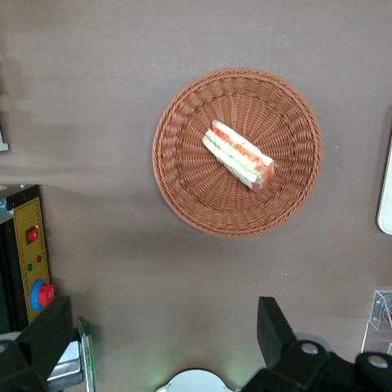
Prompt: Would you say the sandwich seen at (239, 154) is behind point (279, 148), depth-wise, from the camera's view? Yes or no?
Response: No

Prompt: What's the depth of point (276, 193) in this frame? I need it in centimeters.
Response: 60.2 centimeters

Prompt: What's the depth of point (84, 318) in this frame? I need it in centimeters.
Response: 68.3 centimeters

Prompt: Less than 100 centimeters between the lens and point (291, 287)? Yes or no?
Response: Yes

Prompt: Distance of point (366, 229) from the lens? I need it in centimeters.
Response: 64.2 centimeters

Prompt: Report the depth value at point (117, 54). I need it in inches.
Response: 22.2 inches

